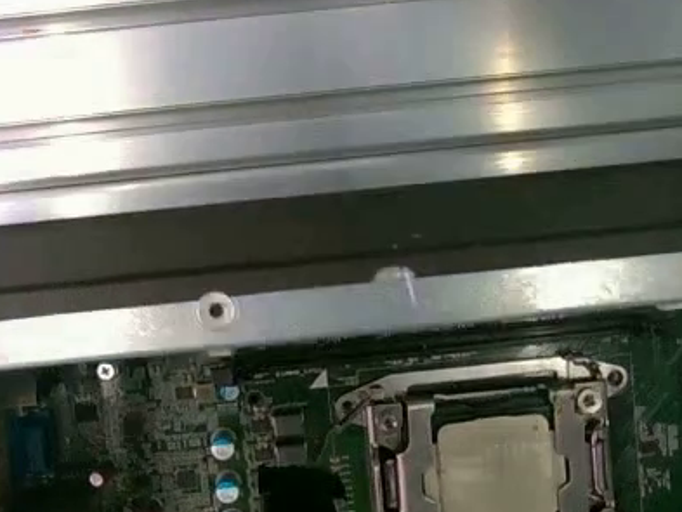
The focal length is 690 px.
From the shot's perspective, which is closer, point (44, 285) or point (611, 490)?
point (44, 285)

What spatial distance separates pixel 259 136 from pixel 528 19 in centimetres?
11.3

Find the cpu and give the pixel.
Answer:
[500,479]

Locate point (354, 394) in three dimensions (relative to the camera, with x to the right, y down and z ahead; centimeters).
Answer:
(0.4, 4.9, 24.5)

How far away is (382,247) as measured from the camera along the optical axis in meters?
0.09

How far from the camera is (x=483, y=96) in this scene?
27.3cm

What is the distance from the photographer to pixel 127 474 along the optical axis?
237mm

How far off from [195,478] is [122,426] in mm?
32

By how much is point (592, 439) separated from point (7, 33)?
0.26 meters

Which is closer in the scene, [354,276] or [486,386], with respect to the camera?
[354,276]

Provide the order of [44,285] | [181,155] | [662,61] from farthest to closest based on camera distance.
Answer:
[662,61] → [181,155] → [44,285]

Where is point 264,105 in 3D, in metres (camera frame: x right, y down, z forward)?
(-0.030, -0.058, 0.262)

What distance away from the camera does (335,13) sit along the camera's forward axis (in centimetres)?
26.2

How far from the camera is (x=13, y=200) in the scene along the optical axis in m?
0.25

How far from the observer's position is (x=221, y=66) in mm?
257

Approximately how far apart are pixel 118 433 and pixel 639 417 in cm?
18.6

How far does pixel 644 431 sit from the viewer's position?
0.26m

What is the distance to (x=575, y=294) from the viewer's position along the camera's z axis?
0.307ft
